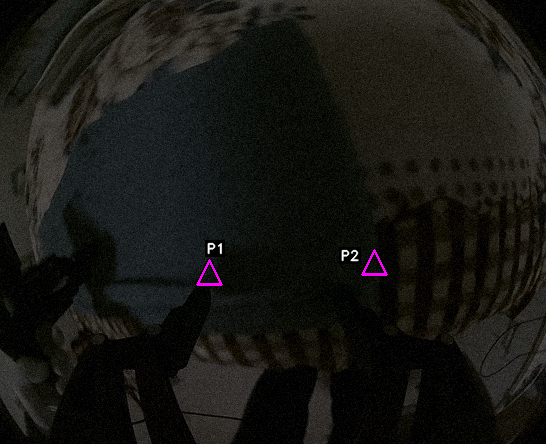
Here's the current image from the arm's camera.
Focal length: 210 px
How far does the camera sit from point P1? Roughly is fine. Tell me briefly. About 6 in.
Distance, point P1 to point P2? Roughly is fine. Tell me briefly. Looks like 4 in.
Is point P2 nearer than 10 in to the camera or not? yes
